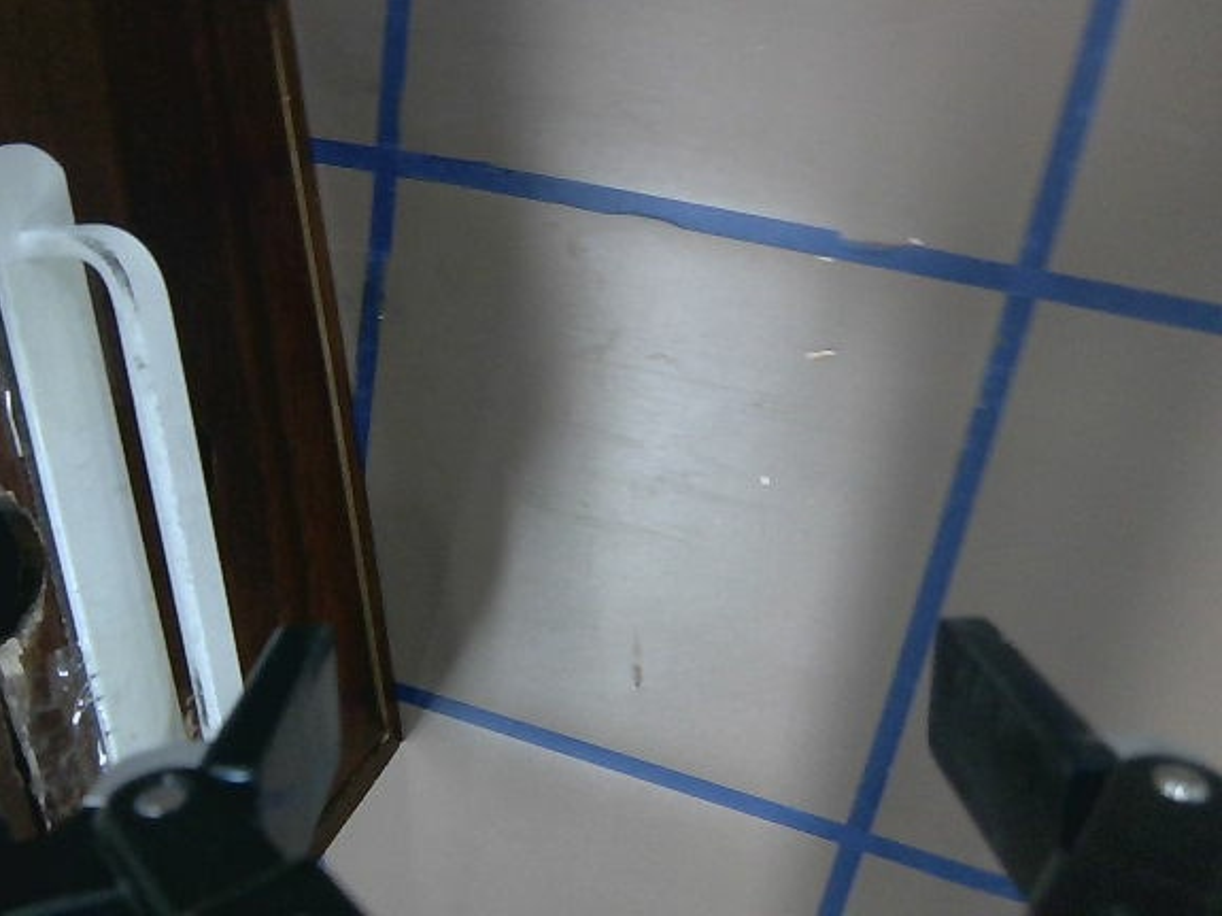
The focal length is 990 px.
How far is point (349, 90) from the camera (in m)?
0.381
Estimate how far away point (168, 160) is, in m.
0.308
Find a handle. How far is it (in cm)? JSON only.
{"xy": [39, 251], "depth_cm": 24.4}
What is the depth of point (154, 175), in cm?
30.1
